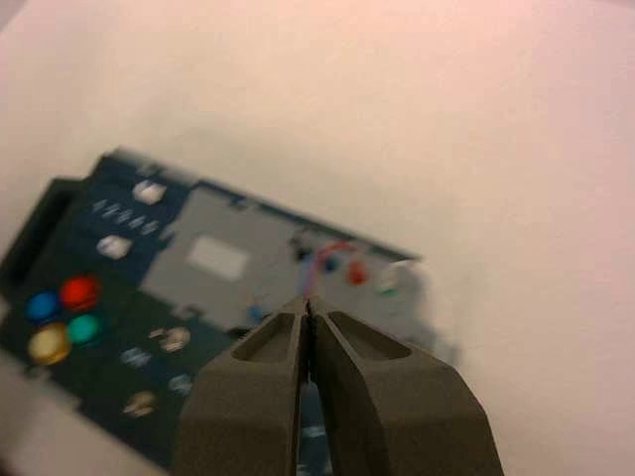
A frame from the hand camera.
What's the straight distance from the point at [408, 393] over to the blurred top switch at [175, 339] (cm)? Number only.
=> 28.6
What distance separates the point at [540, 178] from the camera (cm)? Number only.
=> 39.8
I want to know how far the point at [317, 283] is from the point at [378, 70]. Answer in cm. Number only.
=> 26.4
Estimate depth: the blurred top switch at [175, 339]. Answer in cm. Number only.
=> 32.6
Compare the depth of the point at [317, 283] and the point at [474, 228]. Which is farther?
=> point at [474, 228]
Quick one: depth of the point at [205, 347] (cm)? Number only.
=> 32.2
